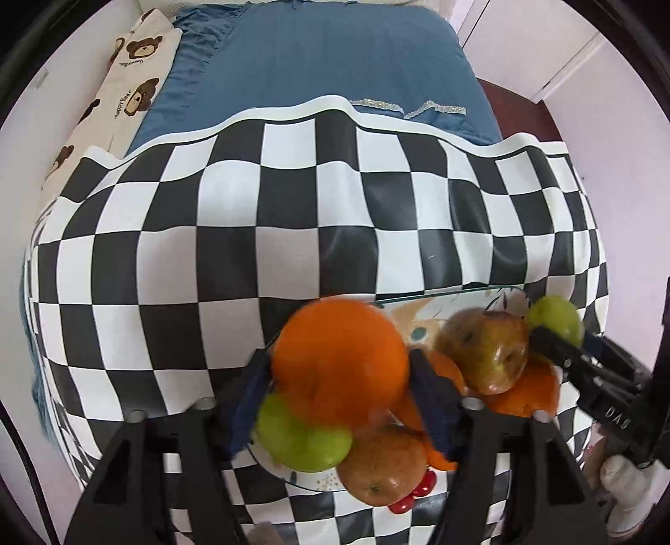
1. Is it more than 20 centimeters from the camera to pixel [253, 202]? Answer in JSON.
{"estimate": false}
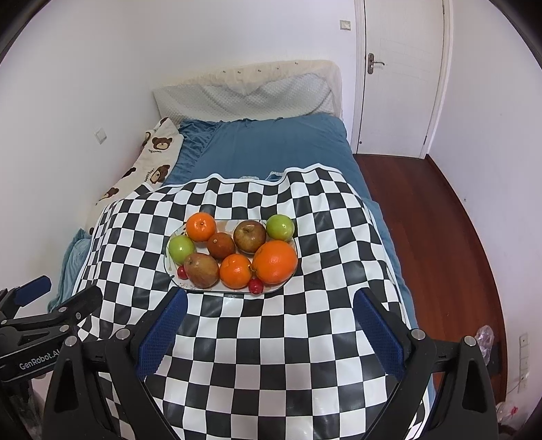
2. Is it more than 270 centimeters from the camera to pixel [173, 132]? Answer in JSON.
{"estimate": false}
